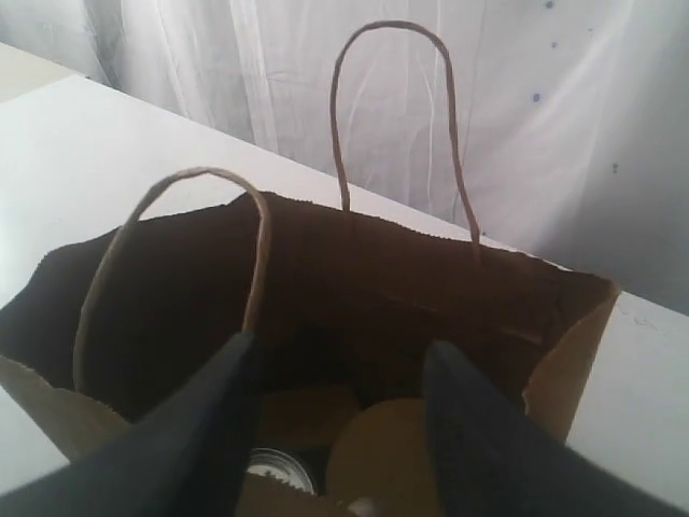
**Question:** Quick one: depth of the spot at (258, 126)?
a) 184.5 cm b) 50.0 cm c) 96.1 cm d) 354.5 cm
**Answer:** c

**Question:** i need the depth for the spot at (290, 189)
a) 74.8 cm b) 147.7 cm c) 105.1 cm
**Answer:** a

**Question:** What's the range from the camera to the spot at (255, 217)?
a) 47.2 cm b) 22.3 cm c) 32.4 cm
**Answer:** c

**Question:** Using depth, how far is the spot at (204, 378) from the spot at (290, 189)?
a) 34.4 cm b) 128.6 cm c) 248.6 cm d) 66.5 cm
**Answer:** d

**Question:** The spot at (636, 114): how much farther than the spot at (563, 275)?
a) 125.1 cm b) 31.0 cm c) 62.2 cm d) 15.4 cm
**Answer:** b

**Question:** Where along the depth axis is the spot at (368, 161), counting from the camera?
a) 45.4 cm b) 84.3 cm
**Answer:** b

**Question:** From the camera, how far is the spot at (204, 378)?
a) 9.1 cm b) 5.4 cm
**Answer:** a

